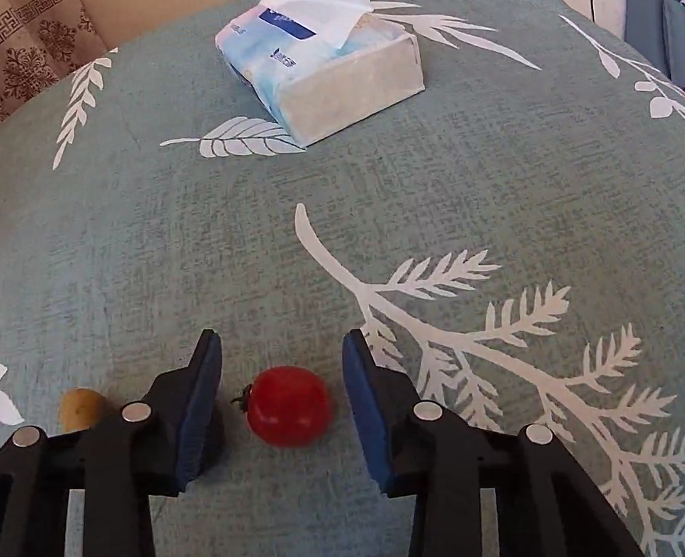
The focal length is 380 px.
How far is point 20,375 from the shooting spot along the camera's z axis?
0.157 m

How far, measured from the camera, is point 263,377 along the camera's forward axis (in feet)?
0.405

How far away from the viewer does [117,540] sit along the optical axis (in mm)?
43

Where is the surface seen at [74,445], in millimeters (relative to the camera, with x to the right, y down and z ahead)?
(-60, 41, 66)

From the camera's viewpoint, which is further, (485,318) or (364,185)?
(364,185)

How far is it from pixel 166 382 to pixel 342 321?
77mm

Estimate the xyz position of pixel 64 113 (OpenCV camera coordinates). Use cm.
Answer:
(-28.5, -17.1, 29.0)

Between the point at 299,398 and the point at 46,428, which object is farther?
the point at 46,428

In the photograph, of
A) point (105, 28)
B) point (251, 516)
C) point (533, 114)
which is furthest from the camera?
point (105, 28)

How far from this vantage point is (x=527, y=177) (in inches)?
6.75

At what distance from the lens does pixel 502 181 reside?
17.3 centimetres

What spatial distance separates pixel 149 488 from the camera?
64 millimetres

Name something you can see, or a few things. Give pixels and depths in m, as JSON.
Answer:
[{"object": "small yellow-brown fruit", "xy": [80, 408], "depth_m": 0.126}, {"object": "red tomato", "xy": [289, 406], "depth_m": 0.117}, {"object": "tissue pack", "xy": [326, 55], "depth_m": 0.172}]

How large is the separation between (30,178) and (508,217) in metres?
0.382

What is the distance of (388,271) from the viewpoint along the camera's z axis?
0.521 ft

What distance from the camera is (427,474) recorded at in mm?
71

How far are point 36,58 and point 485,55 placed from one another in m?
0.731

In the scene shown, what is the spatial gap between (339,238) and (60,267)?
17.8 centimetres
